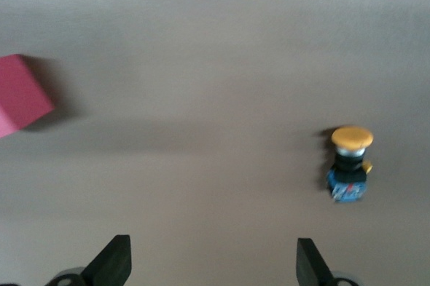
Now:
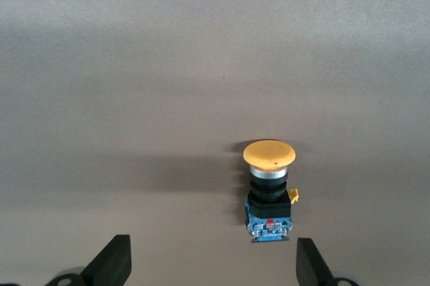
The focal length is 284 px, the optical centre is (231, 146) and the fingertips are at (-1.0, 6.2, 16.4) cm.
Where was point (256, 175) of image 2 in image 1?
[341, 153]
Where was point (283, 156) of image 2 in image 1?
[363, 138]
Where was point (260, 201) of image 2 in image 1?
[344, 171]
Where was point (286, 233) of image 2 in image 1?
[360, 196]
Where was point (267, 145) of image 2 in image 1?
[351, 130]
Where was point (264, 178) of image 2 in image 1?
[347, 156]
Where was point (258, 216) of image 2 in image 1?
[342, 182]
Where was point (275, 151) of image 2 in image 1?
[357, 135]
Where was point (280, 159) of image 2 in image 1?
[362, 141]
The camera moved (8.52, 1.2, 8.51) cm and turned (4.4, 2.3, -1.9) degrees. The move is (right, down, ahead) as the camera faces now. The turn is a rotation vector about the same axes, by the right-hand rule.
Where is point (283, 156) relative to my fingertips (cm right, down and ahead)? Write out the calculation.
In image 1: (363, 138)
Lens distortion: small
With the camera's turn undone = (363, 138) rotated by (-4.4, -2.3, 1.9) degrees = (349, 164)
Shift in x = 349 - 283 = 66 px
Pixels from centre = 349 - 231 = 118 px
Depth = (focal length · move right - pixels from centre · move ahead) / shift = (284 · 8.52 - 118 · 8.51) / 66 = (2419.68 - 1004.18) / 66 = 1415.5 / 66 = 21.4 cm
Right of the camera = (x - centre x) · depth / focal length = (283 - 231) · 21.4 / 284 = 3.9 cm
Down from the camera = (y - centre y) · depth / focal length = (156 - 146) · 21.4 / 284 = 0.8 cm
From the fingertips = (right, down, depth) - fingertips = (3.9, 0.8, 21.4) - (-1.0, 6.2, 16.4) = (4.9, -5.4, 5.0) cm
Would the fingertips close on that exact spot? no
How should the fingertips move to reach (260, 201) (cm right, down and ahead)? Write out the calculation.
In image 1: (344, 171)
Lens distortion: small
With the camera's turn undone = (344, 171) rotated by (-4.4, -2.3, 1.9) degrees = (331, 196)
Shift in x = 331 - 260 = 71 px
Pixels from centre = 331 - 231 = 100 px
Depth = (focal length · move right - pixels from centre · move ahead) / shift = (284 · 8.52 - 100 · 8.51) / 71 = (2419.68 - 851) / 71 = 1568.68 / 71 = 22.1 cm
Right of the camera = (x - centre x) · depth / focal length = (260 - 231) · 22.1 / 284 = 2.3 cm
Down from the camera = (y - centre y) · depth / focal length = (201 - 146) · 22.1 / 284 = 4.3 cm
From the fingertips = (right, down, depth) - fingertips = (2.3, 4.3, 22.1) - (-1.0, 6.2, 16.4) = (3.3, -1.9, 5.7) cm
Would the fingertips close on that exact spot? no
